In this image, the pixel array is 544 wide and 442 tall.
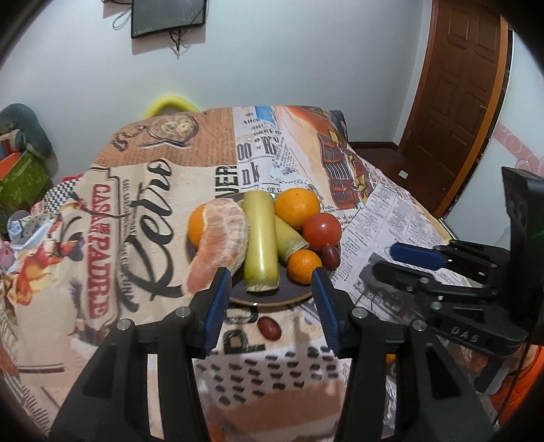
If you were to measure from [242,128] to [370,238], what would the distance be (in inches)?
15.29

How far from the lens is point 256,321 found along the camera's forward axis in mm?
200

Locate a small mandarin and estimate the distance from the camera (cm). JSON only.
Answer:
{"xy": [303, 266], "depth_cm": 20.7}

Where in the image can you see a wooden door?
(459, 101)

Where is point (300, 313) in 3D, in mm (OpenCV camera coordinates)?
(31, 101, 206)

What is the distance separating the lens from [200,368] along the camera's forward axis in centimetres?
15.5

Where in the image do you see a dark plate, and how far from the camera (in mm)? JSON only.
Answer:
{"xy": [272, 296], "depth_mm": 204}

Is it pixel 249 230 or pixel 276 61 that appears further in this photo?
pixel 276 61

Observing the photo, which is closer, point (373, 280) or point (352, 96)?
point (373, 280)

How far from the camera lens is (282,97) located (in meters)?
1.226

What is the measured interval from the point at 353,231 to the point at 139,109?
127.2 cm

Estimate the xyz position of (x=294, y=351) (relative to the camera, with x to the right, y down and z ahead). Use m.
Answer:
(0.022, 0.131, 0.176)

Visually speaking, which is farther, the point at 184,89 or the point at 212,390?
the point at 184,89

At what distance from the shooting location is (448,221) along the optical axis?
3.298ft

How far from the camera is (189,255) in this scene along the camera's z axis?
0.222 m

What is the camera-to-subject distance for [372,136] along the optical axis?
1.779 metres

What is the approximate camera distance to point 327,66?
113.2 centimetres

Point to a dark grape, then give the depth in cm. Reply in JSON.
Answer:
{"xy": [330, 256], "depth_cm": 22.3}

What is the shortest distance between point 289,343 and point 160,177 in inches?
12.53

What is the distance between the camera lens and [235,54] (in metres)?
0.911

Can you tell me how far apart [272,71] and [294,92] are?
228 millimetres
